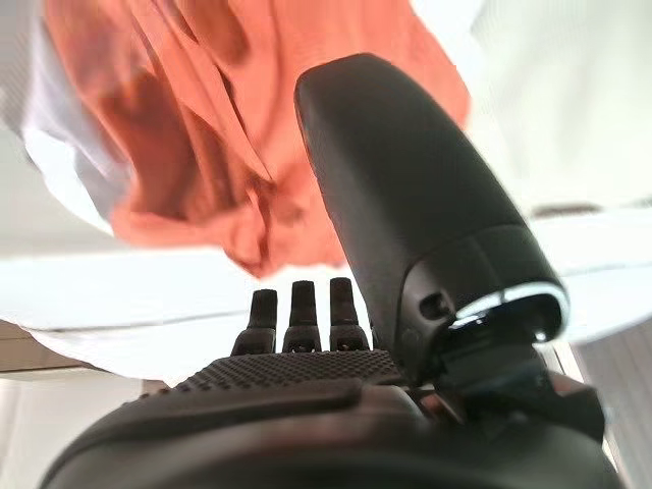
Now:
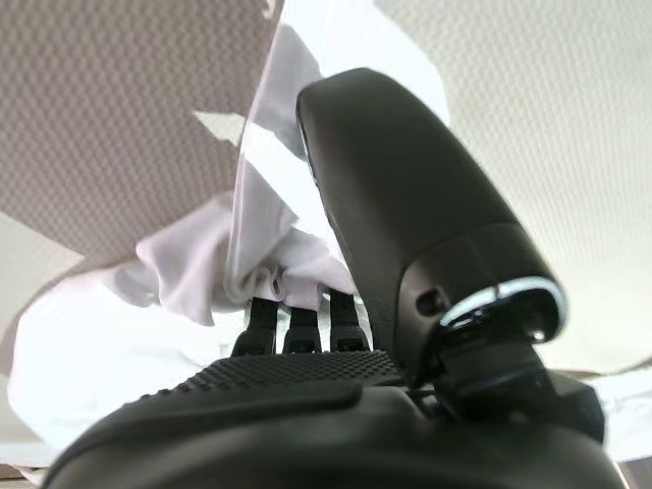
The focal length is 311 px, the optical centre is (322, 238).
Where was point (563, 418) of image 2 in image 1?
on the gripper
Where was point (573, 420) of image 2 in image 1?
on the gripper
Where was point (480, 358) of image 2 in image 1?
on the gripper
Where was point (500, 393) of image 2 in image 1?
on the gripper
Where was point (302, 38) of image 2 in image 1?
out of view
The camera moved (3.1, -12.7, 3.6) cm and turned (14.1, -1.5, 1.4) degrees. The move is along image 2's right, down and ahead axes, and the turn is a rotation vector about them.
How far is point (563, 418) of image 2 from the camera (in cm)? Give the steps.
Same point in image 1: it moves with the camera, so can't triangulate
Depth by eye ≈ 4.7 cm
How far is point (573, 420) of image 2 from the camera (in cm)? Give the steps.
Same point in image 1: it moves with the camera, so can't triangulate
Depth by eye ≈ 4.7 cm
